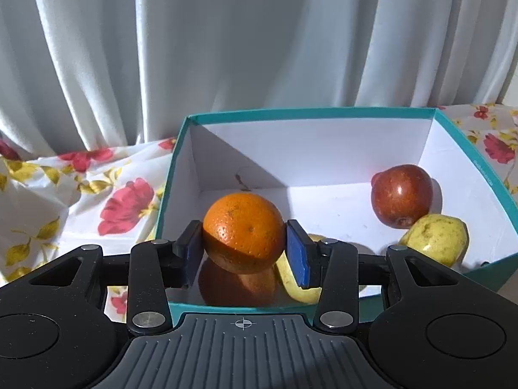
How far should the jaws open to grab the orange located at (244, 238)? Approx. 1.4 in
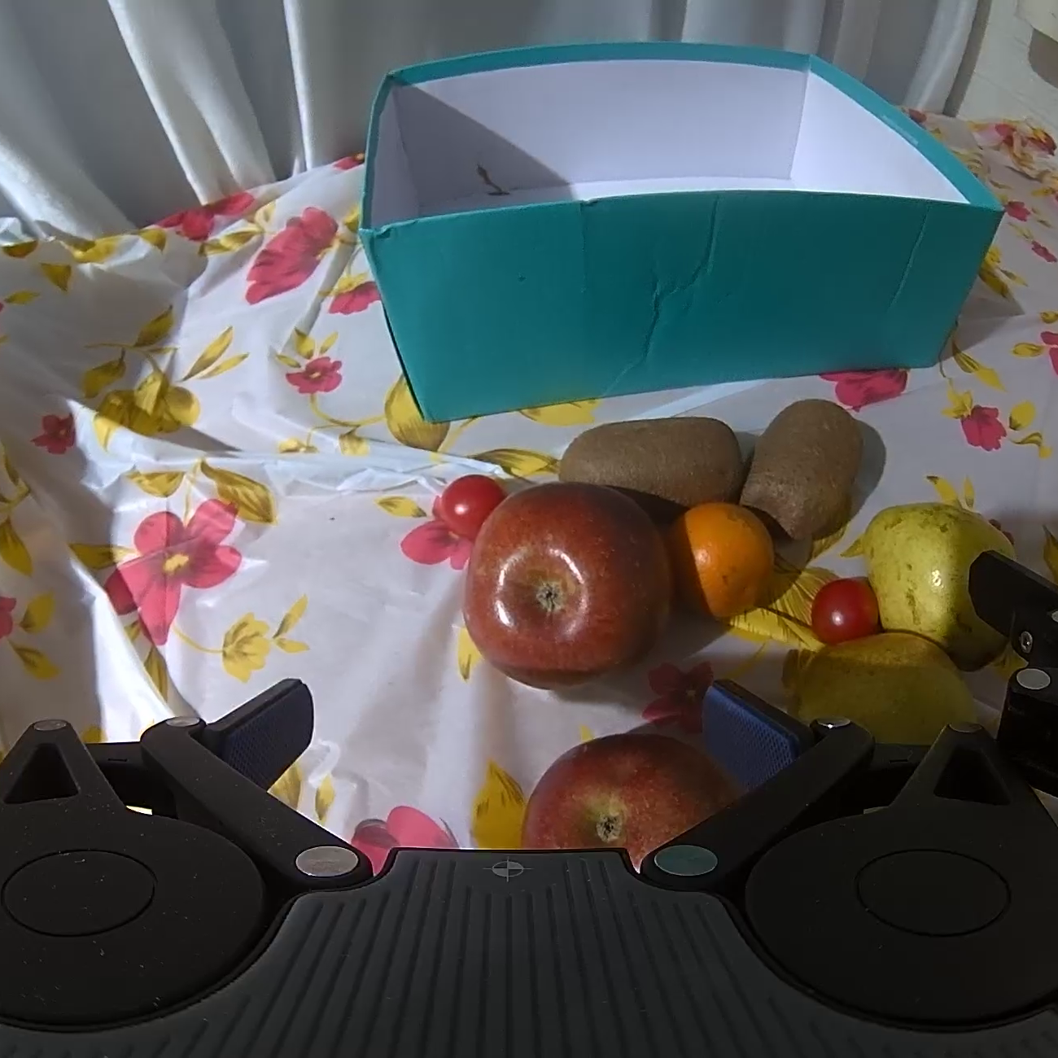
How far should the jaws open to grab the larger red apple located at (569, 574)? Approx. 2.5 in
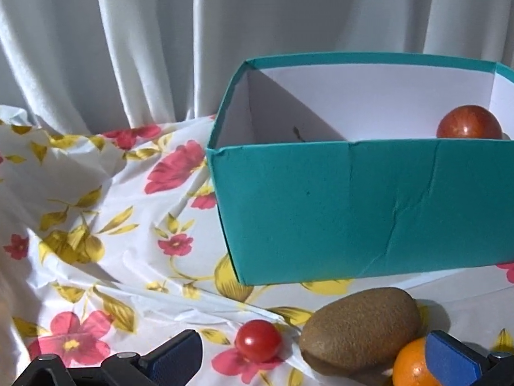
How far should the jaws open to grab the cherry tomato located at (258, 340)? Approx. 1.0 in
